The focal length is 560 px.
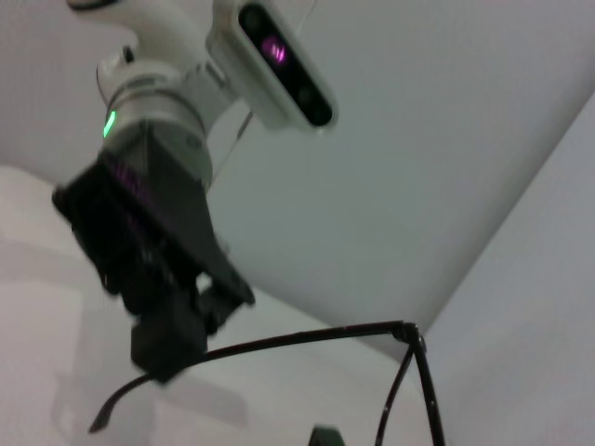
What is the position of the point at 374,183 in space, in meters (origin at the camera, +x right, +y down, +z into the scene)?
(0.096, -0.056, 0.764)

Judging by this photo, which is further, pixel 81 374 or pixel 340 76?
pixel 340 76

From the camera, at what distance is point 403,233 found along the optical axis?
31.97 inches

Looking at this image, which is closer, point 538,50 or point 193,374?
point 193,374

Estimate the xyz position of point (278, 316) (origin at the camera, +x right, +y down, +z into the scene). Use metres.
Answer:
(-0.034, 0.125, 0.765)

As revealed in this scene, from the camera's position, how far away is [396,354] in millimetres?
907

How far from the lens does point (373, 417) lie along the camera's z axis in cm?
66.2

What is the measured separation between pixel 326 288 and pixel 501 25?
418mm

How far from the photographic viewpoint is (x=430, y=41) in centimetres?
69.8

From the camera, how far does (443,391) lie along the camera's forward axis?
812mm

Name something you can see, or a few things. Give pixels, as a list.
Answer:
- case [323, 435]

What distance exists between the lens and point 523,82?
753mm

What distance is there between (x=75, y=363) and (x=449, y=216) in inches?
22.01

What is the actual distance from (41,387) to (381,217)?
1.676 ft

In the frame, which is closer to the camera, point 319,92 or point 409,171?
point 319,92

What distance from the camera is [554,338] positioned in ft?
2.186

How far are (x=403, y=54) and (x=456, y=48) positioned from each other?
0.070 meters

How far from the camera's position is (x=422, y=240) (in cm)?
82.5
